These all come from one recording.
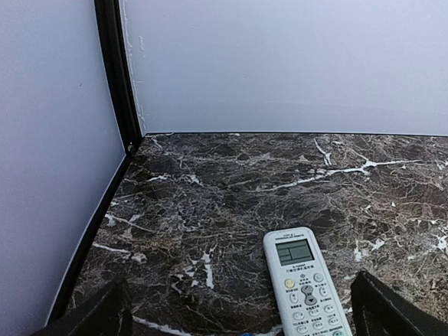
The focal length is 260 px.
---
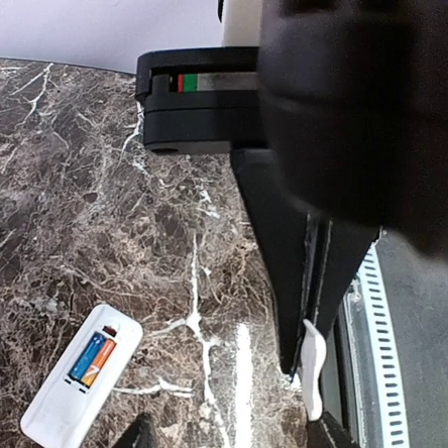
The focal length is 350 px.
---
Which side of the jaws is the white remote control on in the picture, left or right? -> left
